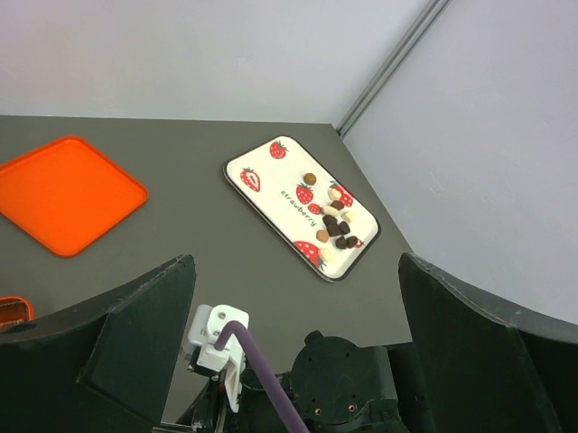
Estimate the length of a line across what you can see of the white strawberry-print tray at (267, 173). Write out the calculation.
True span: about 35.4 cm
Edge pixels: (251, 150), (359, 258)
Apparent span = sqrt((359 - 251)^2 + (258 - 150)^2) = 153 px
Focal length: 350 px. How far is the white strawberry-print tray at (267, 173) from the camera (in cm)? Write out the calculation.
Depth = focal length * true span / apparent span = 350 * 35.4 / 153 = 81.0 cm
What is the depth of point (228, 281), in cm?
62.0
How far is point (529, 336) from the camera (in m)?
0.065
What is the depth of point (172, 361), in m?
0.123
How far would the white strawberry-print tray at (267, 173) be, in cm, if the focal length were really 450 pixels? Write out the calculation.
Depth = focal length * true span / apparent span = 450 * 35.4 / 153 = 104.1 cm
